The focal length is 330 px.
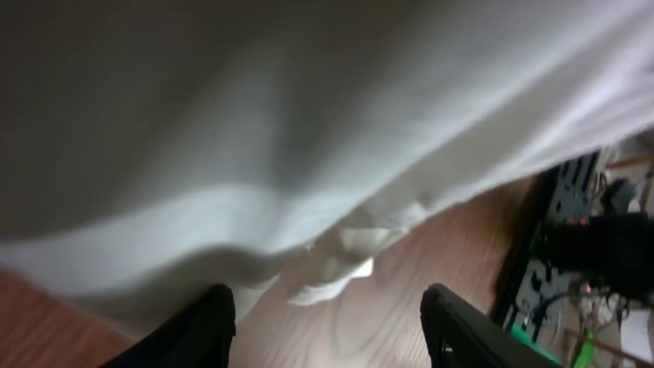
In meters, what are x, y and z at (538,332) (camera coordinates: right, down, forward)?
(0.269, 0.191, 0.422)

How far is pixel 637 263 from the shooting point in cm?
33.1

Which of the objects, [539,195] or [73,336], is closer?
[73,336]

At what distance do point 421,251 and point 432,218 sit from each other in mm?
47

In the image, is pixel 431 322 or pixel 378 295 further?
pixel 378 295

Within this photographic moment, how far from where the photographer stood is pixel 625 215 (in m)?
0.35

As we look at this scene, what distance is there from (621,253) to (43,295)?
0.58 meters

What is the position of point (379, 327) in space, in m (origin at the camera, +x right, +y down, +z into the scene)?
(0.060, 0.169, 0.391)

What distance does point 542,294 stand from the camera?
425 millimetres

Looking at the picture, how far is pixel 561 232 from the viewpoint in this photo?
0.43m

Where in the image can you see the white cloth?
[308,153]

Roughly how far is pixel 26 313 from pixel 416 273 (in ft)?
1.33

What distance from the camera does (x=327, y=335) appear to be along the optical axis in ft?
1.23

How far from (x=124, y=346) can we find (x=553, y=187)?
56.1 cm

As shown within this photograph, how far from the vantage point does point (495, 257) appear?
45.1 cm

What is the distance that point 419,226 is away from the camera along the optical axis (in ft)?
1.41

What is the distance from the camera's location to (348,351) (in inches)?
14.85

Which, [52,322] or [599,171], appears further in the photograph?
[599,171]
